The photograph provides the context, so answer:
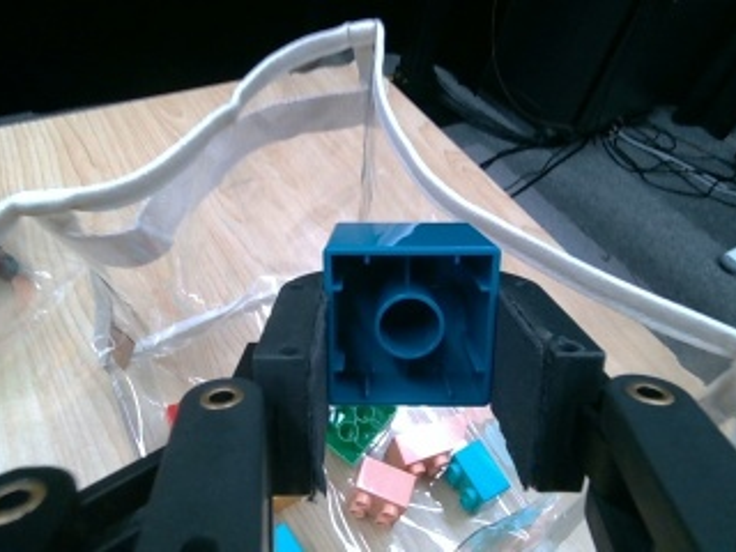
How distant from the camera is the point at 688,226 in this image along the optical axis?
1.515 m

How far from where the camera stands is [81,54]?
951 mm

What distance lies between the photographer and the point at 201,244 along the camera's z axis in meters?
0.407

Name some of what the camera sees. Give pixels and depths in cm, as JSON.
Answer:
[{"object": "blue brick", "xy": [412, 313], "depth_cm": 10.4}]

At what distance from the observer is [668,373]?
391mm

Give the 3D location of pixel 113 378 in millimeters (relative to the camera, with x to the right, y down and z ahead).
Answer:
(-167, 68, 327)

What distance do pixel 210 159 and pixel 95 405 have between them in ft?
0.616

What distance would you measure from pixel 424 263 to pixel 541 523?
0.890ft

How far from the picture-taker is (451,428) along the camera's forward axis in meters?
0.304

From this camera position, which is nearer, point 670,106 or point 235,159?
point 235,159

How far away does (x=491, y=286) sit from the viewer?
9.1 cm

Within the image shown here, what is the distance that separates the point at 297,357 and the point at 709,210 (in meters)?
1.877

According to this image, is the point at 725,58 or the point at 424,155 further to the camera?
the point at 725,58

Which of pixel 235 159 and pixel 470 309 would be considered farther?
pixel 235 159

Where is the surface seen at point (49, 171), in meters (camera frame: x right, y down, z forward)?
(-0.279, -0.092, 0.434)

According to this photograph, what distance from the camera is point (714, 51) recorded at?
172.8 centimetres

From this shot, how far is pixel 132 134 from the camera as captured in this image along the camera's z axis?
1.569 ft

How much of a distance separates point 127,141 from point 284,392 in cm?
47.6
